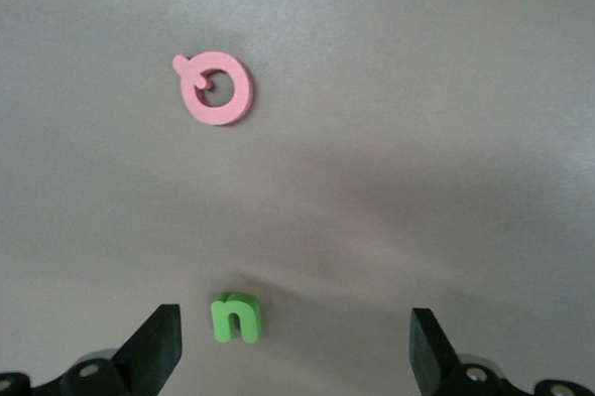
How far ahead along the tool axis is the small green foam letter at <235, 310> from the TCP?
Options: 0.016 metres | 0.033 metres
0.033 metres
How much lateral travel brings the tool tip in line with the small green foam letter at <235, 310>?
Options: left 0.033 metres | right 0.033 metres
left 0.033 metres
